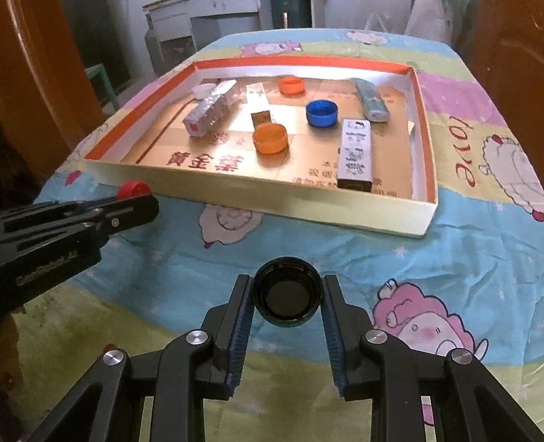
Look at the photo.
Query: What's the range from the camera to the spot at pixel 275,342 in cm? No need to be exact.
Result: 14
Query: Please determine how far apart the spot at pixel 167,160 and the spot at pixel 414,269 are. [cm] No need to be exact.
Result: 23
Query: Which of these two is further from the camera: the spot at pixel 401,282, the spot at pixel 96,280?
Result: spot at pixel 96,280
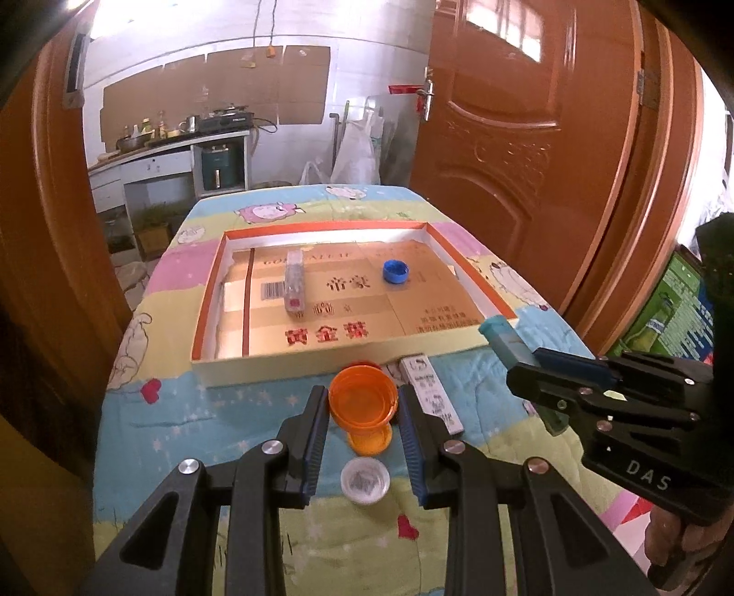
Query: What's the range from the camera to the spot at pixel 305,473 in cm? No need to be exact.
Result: 7
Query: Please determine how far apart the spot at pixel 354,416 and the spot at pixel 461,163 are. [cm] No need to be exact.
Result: 92
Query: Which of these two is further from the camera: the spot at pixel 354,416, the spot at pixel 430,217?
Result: spot at pixel 430,217
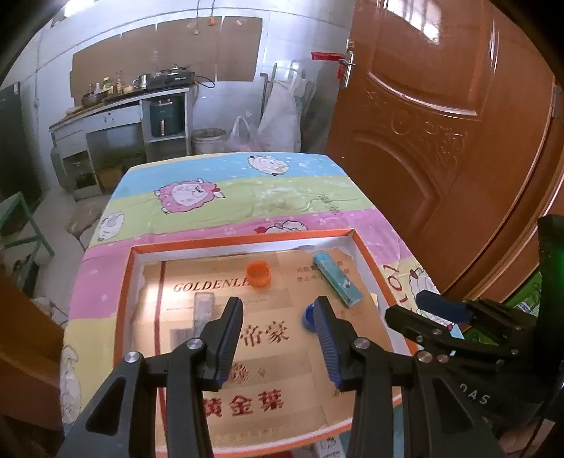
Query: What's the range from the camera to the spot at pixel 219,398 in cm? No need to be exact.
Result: 16
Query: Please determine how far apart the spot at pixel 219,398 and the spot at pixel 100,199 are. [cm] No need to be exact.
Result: 186
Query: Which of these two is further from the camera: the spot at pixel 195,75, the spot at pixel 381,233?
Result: spot at pixel 195,75
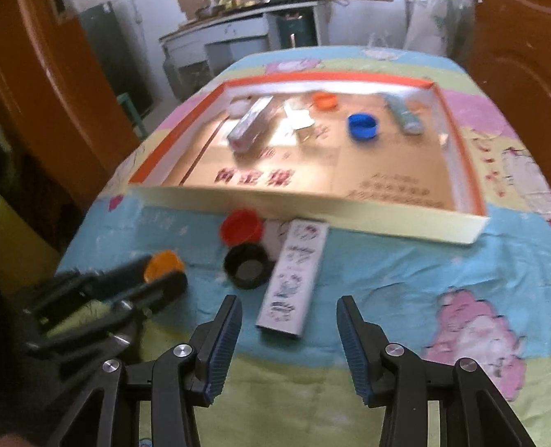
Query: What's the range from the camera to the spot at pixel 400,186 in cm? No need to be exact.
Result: 18
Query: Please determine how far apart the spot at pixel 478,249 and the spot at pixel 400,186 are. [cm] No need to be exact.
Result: 8
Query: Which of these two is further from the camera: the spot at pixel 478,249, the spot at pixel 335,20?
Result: spot at pixel 335,20
